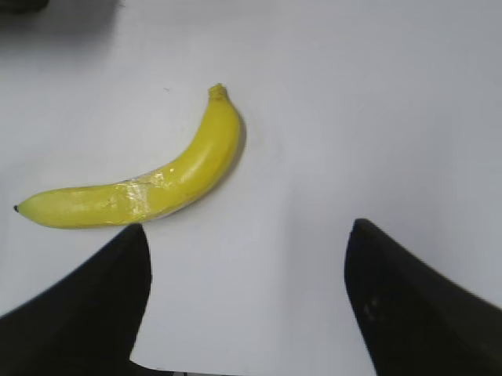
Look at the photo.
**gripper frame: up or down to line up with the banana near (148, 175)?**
Down

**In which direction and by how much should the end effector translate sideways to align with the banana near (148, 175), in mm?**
Left by 71 millimetres

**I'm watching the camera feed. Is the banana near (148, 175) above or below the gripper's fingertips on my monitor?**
Above

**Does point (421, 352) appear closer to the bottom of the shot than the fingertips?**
Yes

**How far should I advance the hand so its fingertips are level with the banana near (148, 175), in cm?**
15.9 centimetres

